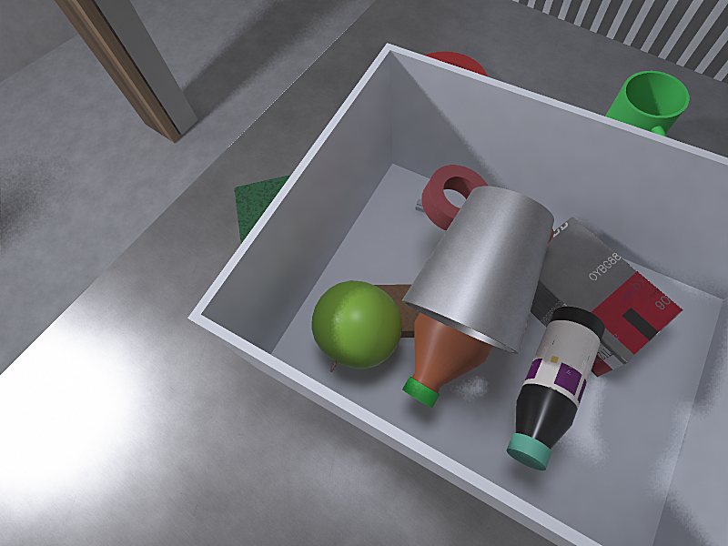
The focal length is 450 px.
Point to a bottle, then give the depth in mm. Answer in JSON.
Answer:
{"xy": [554, 384], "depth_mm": 350}

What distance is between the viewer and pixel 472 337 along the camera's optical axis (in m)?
0.36

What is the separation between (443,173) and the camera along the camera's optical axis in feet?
1.25

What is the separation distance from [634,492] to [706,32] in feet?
2.37

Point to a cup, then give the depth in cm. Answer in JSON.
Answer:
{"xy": [486, 267], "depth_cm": 28.9}

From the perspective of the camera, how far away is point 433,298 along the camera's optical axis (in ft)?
0.96

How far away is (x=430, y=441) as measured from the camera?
434mm

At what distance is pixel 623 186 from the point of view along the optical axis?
40.9 cm

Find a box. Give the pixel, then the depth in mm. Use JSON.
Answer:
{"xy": [601, 293], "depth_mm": 414}

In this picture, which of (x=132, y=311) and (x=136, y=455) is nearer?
(x=136, y=455)

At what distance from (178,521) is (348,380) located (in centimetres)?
20.3

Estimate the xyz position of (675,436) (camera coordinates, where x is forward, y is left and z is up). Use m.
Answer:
(0.421, -0.289, -0.152)

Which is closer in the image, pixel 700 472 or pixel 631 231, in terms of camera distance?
pixel 700 472

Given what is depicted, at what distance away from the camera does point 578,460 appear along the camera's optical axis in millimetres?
419

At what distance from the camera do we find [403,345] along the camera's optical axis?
47.3 cm

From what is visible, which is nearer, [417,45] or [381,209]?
[381,209]

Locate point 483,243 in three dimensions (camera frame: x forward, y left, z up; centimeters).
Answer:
(29.5, -7.8, 1.9)

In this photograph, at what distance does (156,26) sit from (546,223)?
7.770 ft

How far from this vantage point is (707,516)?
341mm

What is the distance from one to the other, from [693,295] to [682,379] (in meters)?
0.09
